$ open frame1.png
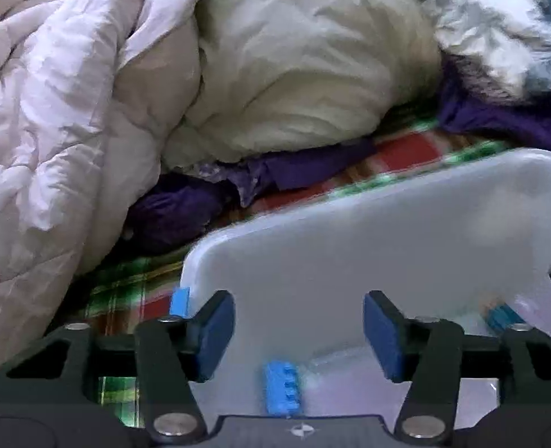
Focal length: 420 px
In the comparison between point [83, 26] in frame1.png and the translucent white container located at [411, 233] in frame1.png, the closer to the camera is the translucent white container located at [411, 233] in frame1.png.
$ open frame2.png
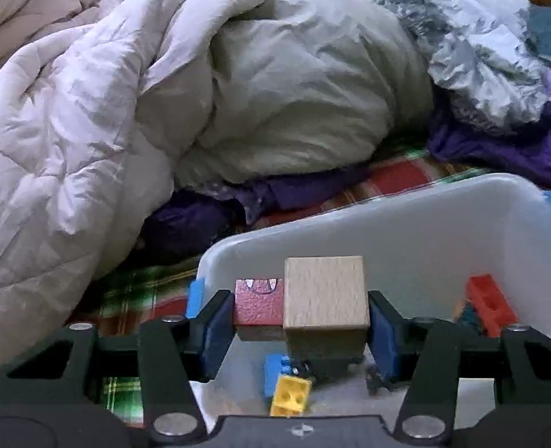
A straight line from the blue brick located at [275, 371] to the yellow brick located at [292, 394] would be 3.7cm long.
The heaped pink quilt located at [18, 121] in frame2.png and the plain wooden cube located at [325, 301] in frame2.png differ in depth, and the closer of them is the plain wooden cube.
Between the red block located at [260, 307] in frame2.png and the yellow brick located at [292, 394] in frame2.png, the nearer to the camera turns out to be the red block.
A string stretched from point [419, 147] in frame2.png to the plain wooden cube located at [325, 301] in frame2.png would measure 58.7cm.
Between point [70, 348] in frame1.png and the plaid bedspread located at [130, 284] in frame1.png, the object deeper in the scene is the plaid bedspread located at [130, 284] in frame1.png.
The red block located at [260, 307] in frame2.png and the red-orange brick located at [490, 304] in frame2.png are 27.4cm apart.
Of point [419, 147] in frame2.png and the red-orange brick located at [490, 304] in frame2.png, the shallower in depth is the red-orange brick located at [490, 304] in frame2.png.
